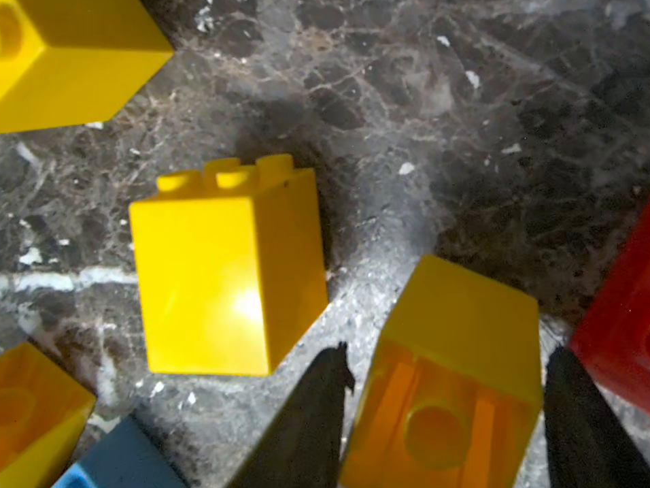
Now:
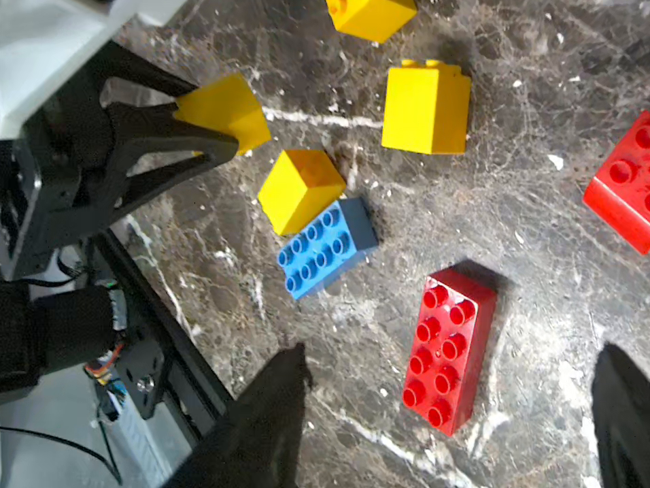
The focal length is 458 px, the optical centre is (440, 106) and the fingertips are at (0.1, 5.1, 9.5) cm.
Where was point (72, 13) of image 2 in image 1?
out of view
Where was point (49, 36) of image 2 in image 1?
out of view
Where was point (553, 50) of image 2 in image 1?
[463, 101]
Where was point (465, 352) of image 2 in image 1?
out of view
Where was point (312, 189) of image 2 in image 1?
[3, 472]
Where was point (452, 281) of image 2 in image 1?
out of view
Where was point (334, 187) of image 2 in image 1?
[67, 423]
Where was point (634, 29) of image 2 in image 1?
[603, 53]
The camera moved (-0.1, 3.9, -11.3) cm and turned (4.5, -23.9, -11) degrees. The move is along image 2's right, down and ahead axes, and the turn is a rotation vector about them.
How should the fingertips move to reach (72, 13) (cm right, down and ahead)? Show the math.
Match in image 1: out of view, so can't triangulate
Depth ~ 16.2 cm
Right of the camera ~ -13.0 cm
Down from the camera ~ -3.1 cm
Offset = (right, down, depth) - fingertips = (-13.0, -3.1, 16.2) - (0.1, 5.1, 9.5) = (-13.1, -8.2, 6.7) cm
Between the fingers? no
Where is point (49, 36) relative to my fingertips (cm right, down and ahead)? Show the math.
Match in image 1: out of view, so can't triangulate
Depth ~ 16.4 cm
Right of the camera = (x - centre x) * depth / focal length = (49 - 440) * 16.4 / 458 = -14.0 cm
Down from the camera = (y - centre y) * depth / focal length = (36 - 106) * 16.4 / 458 = -2.5 cm
Offset = (right, down, depth) - fingertips = (-14.0, -2.5, 16.4) - (0.1, 5.1, 9.5) = (-14.1, -7.6, 6.9) cm
Between the fingers? no
